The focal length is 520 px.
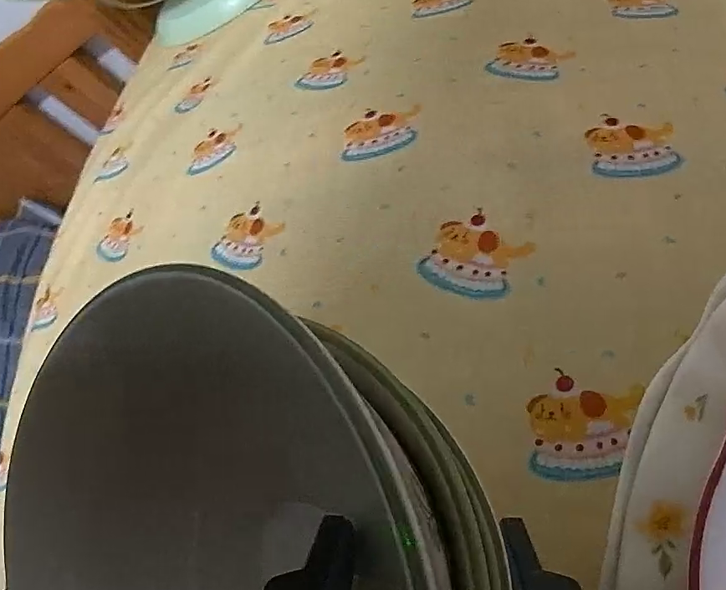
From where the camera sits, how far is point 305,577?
82 mm

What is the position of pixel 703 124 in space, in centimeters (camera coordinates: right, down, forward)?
(13.5, -7.9, 17.2)

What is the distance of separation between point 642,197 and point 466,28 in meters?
0.15

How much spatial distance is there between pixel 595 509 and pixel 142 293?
0.13 metres

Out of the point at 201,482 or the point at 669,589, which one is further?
the point at 201,482

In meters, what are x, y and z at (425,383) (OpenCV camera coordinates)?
(0.021, 0.030, 0.174)

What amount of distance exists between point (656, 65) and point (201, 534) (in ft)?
0.84

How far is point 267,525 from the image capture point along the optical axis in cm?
12.0

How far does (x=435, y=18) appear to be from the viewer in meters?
0.27

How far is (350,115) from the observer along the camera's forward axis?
0.25 meters

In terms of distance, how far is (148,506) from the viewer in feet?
0.39

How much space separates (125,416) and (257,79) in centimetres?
26.2

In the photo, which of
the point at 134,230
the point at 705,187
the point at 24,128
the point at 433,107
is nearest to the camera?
the point at 705,187

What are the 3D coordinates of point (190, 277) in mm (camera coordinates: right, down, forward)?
(-30, -4, 86)

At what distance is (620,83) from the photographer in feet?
0.65

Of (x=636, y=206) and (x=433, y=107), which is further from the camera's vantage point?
(x=433, y=107)

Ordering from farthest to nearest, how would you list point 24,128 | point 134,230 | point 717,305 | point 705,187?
point 24,128, point 134,230, point 705,187, point 717,305

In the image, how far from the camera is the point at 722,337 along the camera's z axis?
4.06 inches

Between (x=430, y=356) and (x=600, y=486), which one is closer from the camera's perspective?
(x=600, y=486)

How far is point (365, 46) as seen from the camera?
280 millimetres

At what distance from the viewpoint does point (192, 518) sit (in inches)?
4.80

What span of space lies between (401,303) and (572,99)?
0.390 ft
